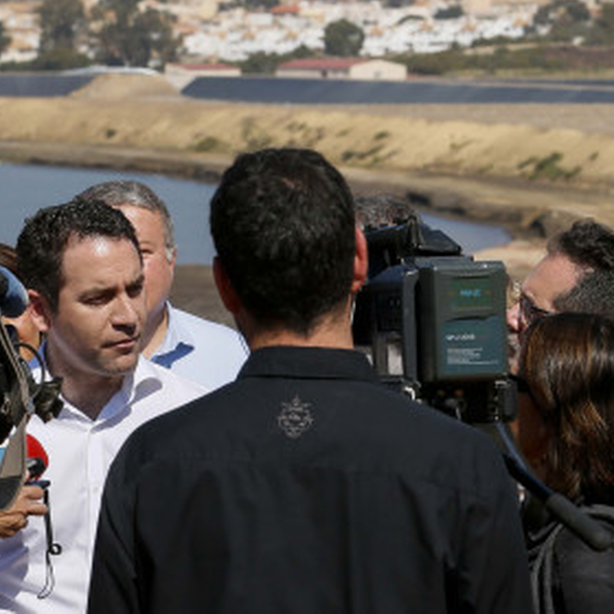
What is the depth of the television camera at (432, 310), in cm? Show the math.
Opposite edges: (432, 227), (434, 408)
Real size ≈ 32.1 cm
Size in the image = sqrt((434 - 432)^2 + (408 - 227)^2) = 181 px
Focal length ≈ 2110 px
Depth = focal length * real size / size in the image = 2110 * 32.1 / 181 = 374.2 cm
